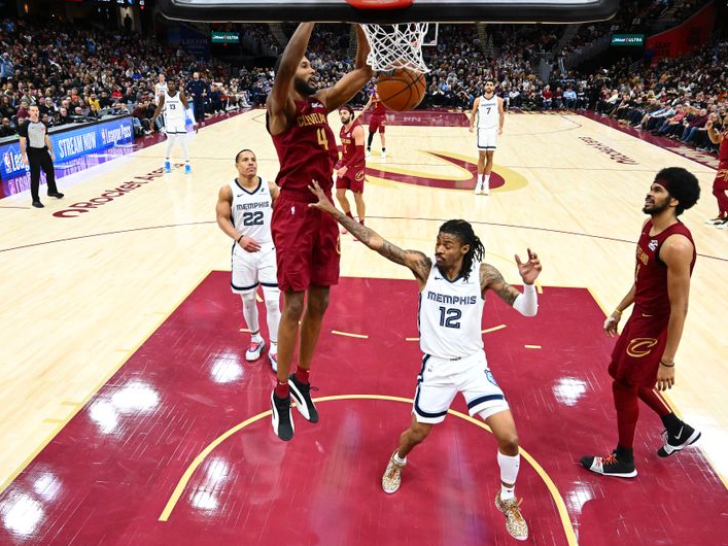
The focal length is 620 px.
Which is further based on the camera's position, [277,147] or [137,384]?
[137,384]

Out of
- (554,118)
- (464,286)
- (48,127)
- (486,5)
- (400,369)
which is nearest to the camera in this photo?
(486,5)

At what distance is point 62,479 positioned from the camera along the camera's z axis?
381cm

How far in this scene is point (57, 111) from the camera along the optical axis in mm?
15055

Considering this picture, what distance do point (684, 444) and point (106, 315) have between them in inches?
203

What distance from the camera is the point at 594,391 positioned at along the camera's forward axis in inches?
193

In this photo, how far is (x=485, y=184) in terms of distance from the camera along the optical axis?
453 inches

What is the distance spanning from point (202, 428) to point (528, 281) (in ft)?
8.43

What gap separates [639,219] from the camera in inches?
393

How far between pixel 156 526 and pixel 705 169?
14.7 meters

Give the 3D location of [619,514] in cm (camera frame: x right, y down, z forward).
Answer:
(148, 140, 358)

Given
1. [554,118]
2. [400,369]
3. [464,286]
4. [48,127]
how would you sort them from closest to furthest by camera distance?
[464,286] < [400,369] < [48,127] < [554,118]

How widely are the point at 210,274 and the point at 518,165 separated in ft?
30.9

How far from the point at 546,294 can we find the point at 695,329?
1.50 metres

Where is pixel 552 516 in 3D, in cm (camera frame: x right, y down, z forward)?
(109, 140, 357)

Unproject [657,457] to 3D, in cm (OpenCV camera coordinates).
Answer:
(195, 123, 410)

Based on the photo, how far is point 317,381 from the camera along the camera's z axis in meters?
5.00

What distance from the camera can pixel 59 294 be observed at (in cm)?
673

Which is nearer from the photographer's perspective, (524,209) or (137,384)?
(137,384)

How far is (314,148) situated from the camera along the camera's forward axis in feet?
11.0

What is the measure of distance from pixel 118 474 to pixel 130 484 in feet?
0.47

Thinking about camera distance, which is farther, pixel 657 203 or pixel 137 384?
pixel 137 384

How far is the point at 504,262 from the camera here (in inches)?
307
